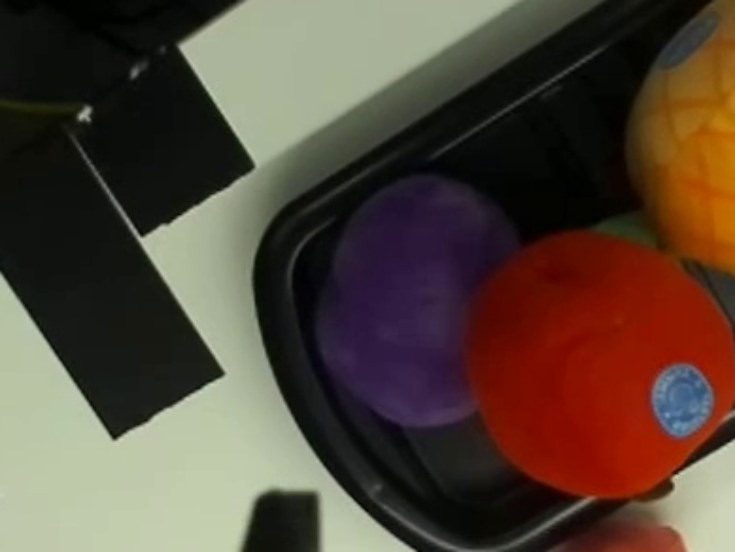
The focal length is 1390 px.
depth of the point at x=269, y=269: 480 millimeters
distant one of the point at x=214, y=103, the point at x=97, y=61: the point at x=97, y=61
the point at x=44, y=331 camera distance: 515 millimeters
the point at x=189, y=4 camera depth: 1274 millimeters
